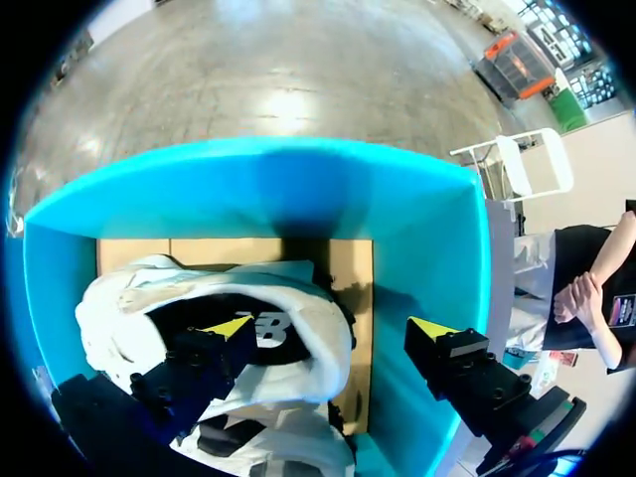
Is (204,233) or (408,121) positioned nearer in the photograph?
(204,233)

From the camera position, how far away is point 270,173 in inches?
2.84

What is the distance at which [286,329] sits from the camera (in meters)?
0.148

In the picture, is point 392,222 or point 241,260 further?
point 241,260

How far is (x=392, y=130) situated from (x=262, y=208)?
4.337 feet

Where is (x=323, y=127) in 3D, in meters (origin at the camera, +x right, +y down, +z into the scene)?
(-0.049, -0.657, 1.048)

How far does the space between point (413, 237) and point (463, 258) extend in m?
0.049

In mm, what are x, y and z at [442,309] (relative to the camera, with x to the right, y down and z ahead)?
(66, 39, 108)

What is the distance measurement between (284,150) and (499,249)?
37.8 centimetres

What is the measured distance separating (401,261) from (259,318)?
119 mm

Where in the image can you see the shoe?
(298,288)

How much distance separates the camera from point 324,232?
0.569 feet

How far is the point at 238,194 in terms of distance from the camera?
8.7 centimetres

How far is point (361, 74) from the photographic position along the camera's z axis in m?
1.146

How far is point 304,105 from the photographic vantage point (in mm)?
1032

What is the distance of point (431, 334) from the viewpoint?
79 millimetres

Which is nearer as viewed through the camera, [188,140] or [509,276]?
[509,276]

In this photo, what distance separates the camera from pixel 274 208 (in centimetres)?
10.9

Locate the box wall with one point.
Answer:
(258, 190)
